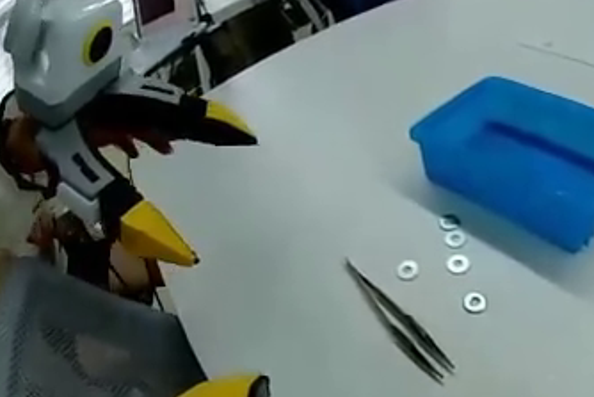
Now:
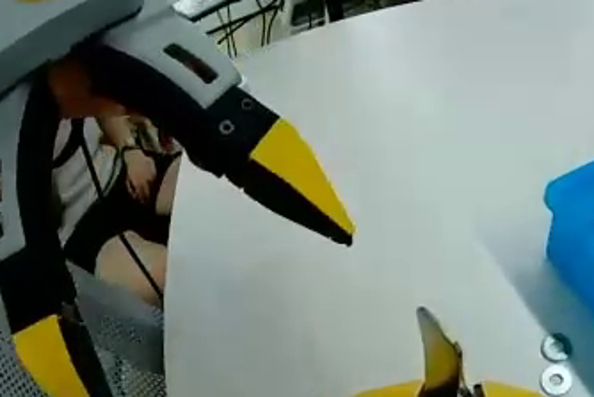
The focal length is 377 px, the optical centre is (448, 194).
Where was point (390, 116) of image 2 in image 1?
[297, 132]
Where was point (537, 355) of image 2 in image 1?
[438, 229]
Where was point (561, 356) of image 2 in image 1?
[453, 226]
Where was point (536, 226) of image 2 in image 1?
[416, 164]
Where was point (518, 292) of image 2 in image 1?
[413, 200]
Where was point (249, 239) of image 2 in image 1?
[225, 239]
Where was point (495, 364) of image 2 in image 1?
[414, 243]
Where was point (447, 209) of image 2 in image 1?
[355, 173]
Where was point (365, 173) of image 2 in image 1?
[292, 172]
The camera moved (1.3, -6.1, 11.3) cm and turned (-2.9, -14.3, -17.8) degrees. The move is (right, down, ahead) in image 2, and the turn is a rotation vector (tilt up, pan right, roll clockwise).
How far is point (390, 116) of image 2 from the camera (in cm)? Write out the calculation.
In image 1: (297, 132)
Lens distortion: too large to triangulate
Estimated depth ≈ 33.9 cm
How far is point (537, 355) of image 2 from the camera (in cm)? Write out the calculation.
In image 1: (438, 229)
Lens distortion: too large to triangulate
Estimated depth ≈ 17.8 cm
